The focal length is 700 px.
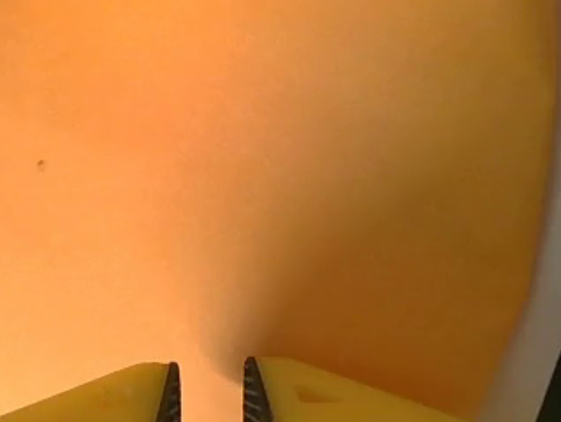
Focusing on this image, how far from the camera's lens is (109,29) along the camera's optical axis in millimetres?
108

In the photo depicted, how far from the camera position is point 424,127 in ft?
0.270

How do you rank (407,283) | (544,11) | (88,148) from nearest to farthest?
(544,11), (407,283), (88,148)

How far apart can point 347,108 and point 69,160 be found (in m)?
0.063

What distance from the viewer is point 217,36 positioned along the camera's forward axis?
95 mm

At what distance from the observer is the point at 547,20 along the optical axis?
0.070 metres

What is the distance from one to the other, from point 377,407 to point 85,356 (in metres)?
0.081

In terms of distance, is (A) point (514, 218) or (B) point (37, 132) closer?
(A) point (514, 218)

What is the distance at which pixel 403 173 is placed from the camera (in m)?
0.086

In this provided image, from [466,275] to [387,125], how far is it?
2.0 centimetres

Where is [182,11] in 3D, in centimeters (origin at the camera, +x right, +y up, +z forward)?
(-1.4, 2.9, 9.7)

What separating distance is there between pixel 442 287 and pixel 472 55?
0.029 m

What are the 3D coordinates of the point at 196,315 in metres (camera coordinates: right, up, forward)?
(-0.014, -0.017, 0.117)

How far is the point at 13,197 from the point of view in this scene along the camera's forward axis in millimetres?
143

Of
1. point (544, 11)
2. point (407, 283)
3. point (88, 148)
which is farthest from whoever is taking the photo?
point (88, 148)

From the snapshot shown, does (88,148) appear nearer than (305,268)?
No

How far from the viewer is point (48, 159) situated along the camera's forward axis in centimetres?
13.1

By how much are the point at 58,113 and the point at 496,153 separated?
0.079 meters

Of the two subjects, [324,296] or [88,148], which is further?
[88,148]

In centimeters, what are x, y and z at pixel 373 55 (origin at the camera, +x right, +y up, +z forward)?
(1.1, 1.8, 8.2)

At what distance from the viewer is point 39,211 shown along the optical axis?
13.8 centimetres

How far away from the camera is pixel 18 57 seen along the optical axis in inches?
4.92
